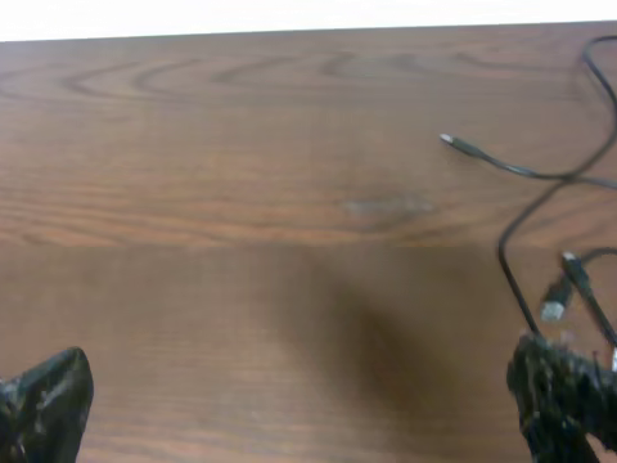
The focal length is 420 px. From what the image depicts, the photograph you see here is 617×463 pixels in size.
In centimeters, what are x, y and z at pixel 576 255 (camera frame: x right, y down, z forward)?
(23.0, 2.0, 36.7)

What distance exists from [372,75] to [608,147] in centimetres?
26.3

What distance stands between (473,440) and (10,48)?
71.7 centimetres

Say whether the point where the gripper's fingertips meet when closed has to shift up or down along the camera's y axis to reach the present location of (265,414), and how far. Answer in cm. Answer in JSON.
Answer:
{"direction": "down", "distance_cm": 9.6}

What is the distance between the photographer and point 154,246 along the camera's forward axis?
0.374 metres

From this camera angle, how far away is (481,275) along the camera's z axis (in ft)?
1.168

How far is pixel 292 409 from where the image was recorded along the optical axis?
29.7cm

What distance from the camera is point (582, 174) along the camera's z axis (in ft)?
1.375

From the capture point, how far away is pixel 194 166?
0.430 meters

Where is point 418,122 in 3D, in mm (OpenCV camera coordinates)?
(120, -119, 463)

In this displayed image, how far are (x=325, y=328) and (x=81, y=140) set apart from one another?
1.129 feet

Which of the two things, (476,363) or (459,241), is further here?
(459,241)

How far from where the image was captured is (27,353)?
319mm

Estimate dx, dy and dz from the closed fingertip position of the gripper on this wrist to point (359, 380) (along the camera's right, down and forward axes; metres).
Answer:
(0.042, 0.075, 0.214)

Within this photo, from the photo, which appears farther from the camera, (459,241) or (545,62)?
(545,62)

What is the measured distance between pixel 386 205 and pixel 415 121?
0.408 feet

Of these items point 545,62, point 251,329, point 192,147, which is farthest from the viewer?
point 545,62

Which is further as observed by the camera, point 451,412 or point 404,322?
point 404,322

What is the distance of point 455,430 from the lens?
0.949 ft

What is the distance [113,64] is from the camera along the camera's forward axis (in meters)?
0.534

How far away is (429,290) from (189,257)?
0.208 m

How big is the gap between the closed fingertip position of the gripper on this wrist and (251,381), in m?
0.230

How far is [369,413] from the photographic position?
0.295 m

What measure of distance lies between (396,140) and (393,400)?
0.867ft

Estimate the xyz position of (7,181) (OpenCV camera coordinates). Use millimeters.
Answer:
(-317, -52, 421)

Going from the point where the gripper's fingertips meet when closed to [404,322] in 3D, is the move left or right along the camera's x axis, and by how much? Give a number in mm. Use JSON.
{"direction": "right", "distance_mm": 80}

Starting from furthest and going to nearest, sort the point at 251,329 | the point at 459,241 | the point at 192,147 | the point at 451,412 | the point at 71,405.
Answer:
the point at 192,147 → the point at 459,241 → the point at 251,329 → the point at 451,412 → the point at 71,405
